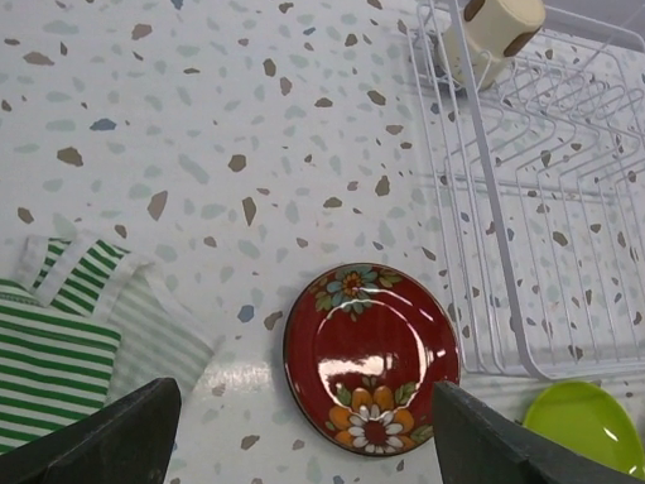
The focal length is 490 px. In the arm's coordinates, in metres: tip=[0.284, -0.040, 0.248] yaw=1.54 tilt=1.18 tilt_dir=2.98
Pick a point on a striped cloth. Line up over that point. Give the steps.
Striped cloth: at (13, 370)
Going straight down, the gripper lands at: (214, 435)
Gap right in the picture ≈ -0.132 m
Gap up in the picture ≈ 0.035 m
Picture right, in the arm's axes = (cos(yaw), sin(yaw)) = (cos(1.54), sin(1.54)) = (0.031, 1.000)
Picture up, in the arm's axes = (-sin(yaw), cos(yaw)) = (-1.000, 0.031)
Move = gap right × picture right + gap up × picture up = -0.132 × (0.031, 1.000) + 0.035 × (-1.000, 0.031) = (-0.039, -0.131) m
Goal = tip + move = (0.284, -0.040) + (-0.039, -0.131) = (0.245, -0.171) m
Distance to move = √((-0.039)² + (-0.131)²) = 0.137 m
Lined up to begin with (within 0.02 m)? 0.137 ≥ 0.02, so no
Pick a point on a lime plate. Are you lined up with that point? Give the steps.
Lime plate: at (573, 415)
Going straight down, the gripper lands at: (214, 435)
Gap right in the picture ≈ 0.341 m
Gap up in the picture ≈ 0.026 m
Picture right, in the arm's axes = (cos(yaw), sin(yaw)) = (cos(1.54), sin(1.54)) = (0.031, 1.000)
Picture up, in the arm's axes = (-sin(yaw), cos(yaw)) = (-1.000, 0.031)
Move = gap right × picture right + gap up × picture up = 0.341 × (0.031, 1.000) + 0.026 × (-1.000, 0.031) = (-0.015, 0.342) m
Goal = tip + move = (0.284, -0.040) + (-0.015, 0.342) = (0.269, 0.302) m
Distance to move = √((-0.015)² + 0.342²) = 0.342 m
Lined up (within 0.02 m)? 0.342 ≥ 0.02, so no
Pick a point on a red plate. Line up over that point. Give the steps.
Red plate: at (369, 339)
Going straight down, the gripper lands at: (214, 435)
Gap right in the picture ≈ 0.123 m
Gap up in the picture ≈ 0.082 m
Picture right, in the arm's axes = (cos(yaw), sin(yaw)) = (cos(1.54), sin(1.54)) = (0.031, 1.000)
Picture up, in the arm's axes = (-sin(yaw), cos(yaw)) = (-1.000, 0.031)
Move = gap right × picture right + gap up × picture up = 0.123 × (0.031, 1.000) + 0.082 × (-1.000, 0.031) = (-0.078, 0.126) m
Goal = tip + move = (0.284, -0.040) + (-0.078, 0.126) = (0.206, 0.086) m
Distance to move = √((-0.078)² + 0.126²) = 0.148 m
Lined up to begin with (within 0.02 m)? 0.148 ≥ 0.02, so no
